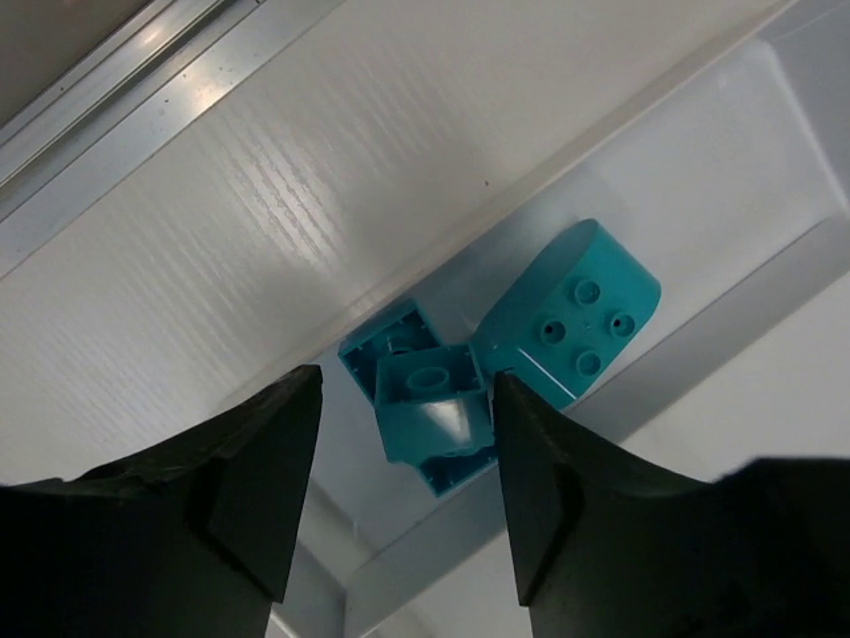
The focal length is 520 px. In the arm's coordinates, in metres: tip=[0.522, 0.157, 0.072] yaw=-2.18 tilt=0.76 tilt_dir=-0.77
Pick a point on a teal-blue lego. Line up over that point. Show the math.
Teal-blue lego: at (582, 299)
Where the gripper would land: (398, 370)
Gap right in the picture ≈ 0.056 m
Gap up in the picture ≈ 0.022 m
Picture right, in the arm's axes = (cos(yaw), sin(yaw)) = (cos(-2.18), sin(-2.18)) = (-0.572, -0.820)
Picture up, in the arm's axes = (-sin(yaw), cos(yaw)) = (0.820, -0.572)
Move = gap right × picture right + gap up × picture up = 0.056 × (-0.572, -0.820) + 0.022 × (0.820, -0.572) = (-0.014, -0.059) m
Goal = tip + move = (0.522, 0.157) + (-0.014, -0.059) = (0.508, 0.098) m
Distance to move = √((-0.014)² + (-0.059)²) = 0.061 m
Lined up before moving (within 0.02 m)? 0.061 ≥ 0.02, so no
